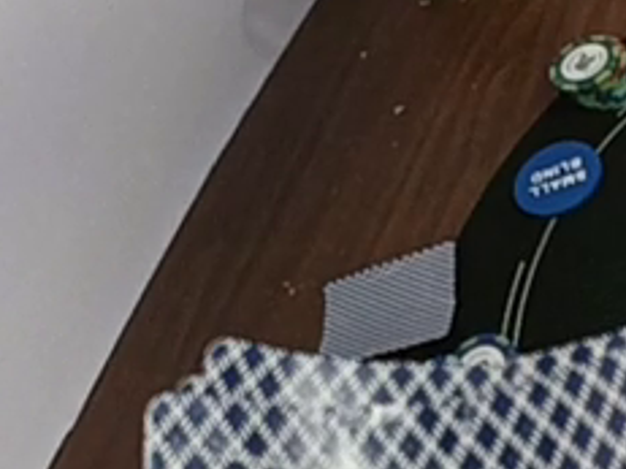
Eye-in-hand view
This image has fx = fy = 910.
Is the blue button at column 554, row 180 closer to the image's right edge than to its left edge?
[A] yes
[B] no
[A]
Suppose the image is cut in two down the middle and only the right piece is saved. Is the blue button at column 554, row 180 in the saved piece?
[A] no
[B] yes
[B]
